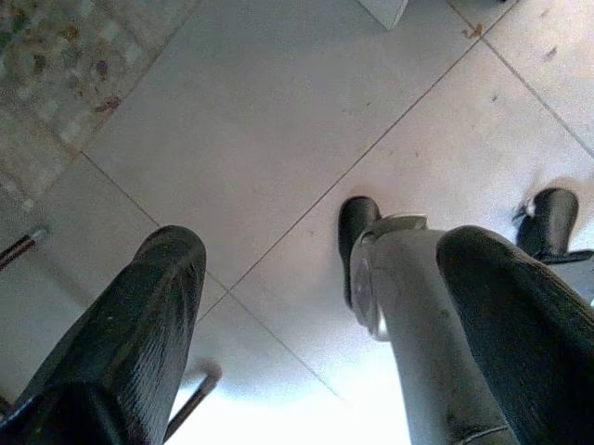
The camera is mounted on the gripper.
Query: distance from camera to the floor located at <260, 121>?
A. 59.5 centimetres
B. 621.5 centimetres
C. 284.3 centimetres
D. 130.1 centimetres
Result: A
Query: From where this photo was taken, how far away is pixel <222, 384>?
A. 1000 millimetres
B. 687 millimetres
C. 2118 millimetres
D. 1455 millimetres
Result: B
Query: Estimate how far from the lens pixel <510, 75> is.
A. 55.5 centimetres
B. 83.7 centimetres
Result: A
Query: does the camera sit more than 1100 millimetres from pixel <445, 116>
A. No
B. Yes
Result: A
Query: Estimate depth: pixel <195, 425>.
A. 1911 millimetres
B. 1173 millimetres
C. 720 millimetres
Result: C
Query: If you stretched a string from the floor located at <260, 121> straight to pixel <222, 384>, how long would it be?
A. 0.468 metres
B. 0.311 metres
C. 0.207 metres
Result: A
